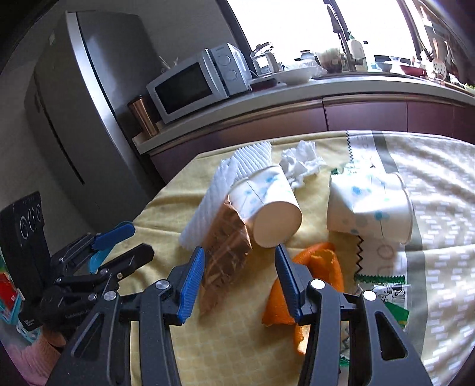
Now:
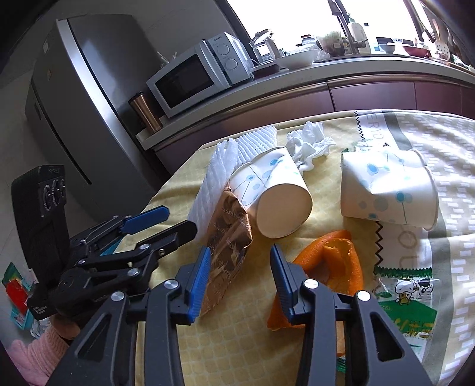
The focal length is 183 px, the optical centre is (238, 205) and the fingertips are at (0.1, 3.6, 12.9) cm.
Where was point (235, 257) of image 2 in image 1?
[235, 262]
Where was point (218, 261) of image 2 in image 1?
[218, 266]
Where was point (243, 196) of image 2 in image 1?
[241, 209]
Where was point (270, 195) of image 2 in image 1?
[266, 210]
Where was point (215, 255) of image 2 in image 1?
[214, 260]
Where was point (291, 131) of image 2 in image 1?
[285, 148]
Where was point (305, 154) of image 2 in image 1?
[297, 172]
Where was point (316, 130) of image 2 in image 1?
[309, 150]
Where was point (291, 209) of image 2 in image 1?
[284, 223]
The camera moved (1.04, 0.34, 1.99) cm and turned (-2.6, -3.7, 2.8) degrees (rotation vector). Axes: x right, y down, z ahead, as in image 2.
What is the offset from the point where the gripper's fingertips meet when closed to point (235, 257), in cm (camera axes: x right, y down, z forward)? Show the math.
Same point in image 1: (235, 262)
Lens distortion: small
With the camera's turn undone = (235, 262) rotated by (2.6, 3.7, -2.8) degrees = (249, 253)
Parallax in x = 249 - 235 = 14 px
Pixels from centre = 249 - 238 = 11 px
Depth = (focal length · move right - pixels from centre · move ahead) / parallax = (183 · 1.04 - 11 · 1.99) / 14 = (190.32 - 21.89) / 14 = 168.43 / 14 = 12.0 cm
Right of the camera = (x - centre x) · depth / focal length = (235 - 238) · 12.0 / 183 = -0.2 cm
Down from the camera = (y - centre y) · depth / focal length = (257 - 205) · 12.0 / 183 = 3.4 cm
From the fingertips = (right, down, depth) - fingertips = (-0.2, 3.4, 12.0) - (0.1, 3.6, 12.9) = (-0.3, -0.2, -0.9) cm
Between the fingers? yes
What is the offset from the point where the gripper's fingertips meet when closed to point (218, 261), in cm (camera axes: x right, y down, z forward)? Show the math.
Same point in image 1: (218, 266)
Lens distortion: small
With the camera's turn undone = (218, 266) rotated by (2.6, 3.7, -2.8) degrees = (233, 257)
Parallax in x = 233 - 218 = 15 px
Pixels from centre = 233 - 238 = -5 px
Depth = (focal length · move right - pixels from centre · move ahead) / parallax = (183 · 1.04 - (-5) · 1.99) / 15 = (190.32 - (-9.95)) / 15 = 200.27 / 15 = 13.4 cm
Right of the camera = (x - centre x) · depth / focal length = (218 - 238) · 13.4 / 183 = -1.5 cm
Down from the camera = (y - centre y) · depth / focal length = (261 - 205) · 13.4 / 183 = 4.1 cm
From the fingertips = (right, down, depth) - fingertips = (-1.5, 4.1, 13.4) - (0.1, 3.6, 12.9) = (-1.6, 0.5, 0.5) cm
Between the fingers? yes
